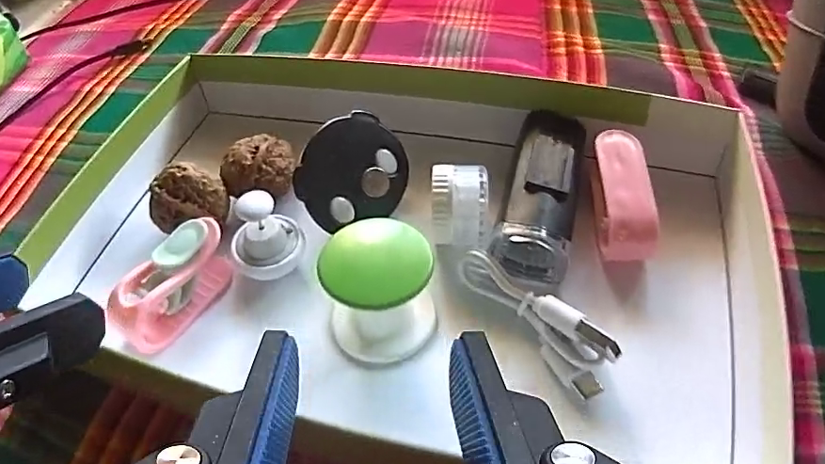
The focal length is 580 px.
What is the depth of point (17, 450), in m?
0.158
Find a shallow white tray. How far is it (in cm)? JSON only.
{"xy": [693, 406], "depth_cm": 14.5}
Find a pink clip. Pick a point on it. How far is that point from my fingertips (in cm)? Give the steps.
Where the fingertips would meet: pixel (373, 362), depth: about 12.9 cm
Pink clip: pixel (182, 279), depth: about 17.9 cm
Forward = object depth - fingertip depth = 17.9 - 12.9 = 5.0 cm
Right of the fingertips: about -6.1 cm
Down from the fingertips: about -1.2 cm
Distance = sqrt(forward^2 + right^2 + down^2) = sqrt(5.0^2 + (-6.1)^2 + (-1.2)^2) = 8.0 cm
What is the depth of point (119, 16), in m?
0.401
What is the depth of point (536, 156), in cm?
19.5
